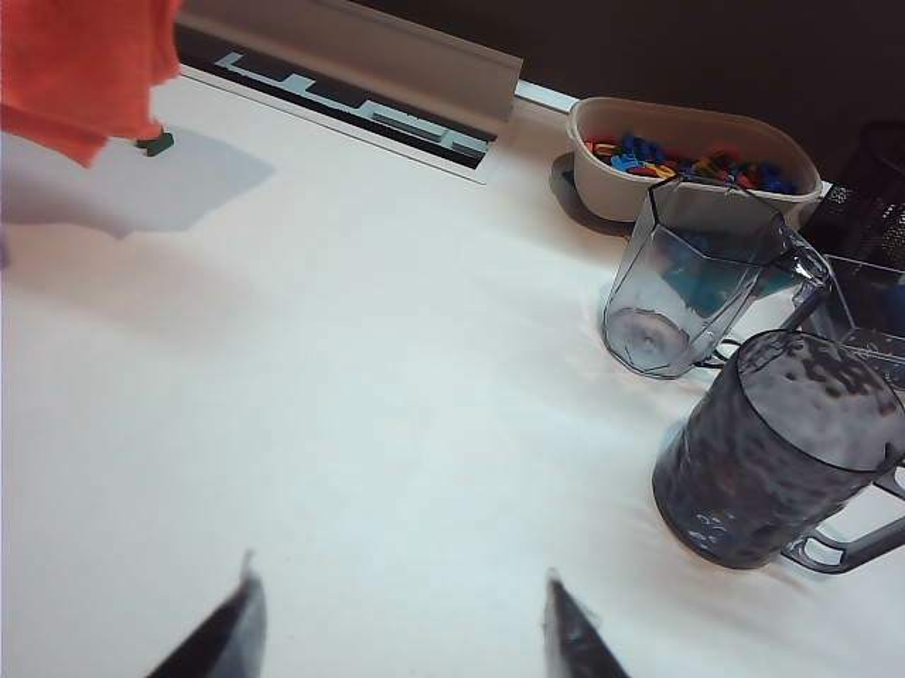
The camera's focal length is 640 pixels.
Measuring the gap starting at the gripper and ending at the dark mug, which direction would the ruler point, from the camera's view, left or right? Right.
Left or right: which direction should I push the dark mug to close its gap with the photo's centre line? Left.
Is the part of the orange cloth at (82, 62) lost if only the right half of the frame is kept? Yes.
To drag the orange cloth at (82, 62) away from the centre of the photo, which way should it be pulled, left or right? Left.
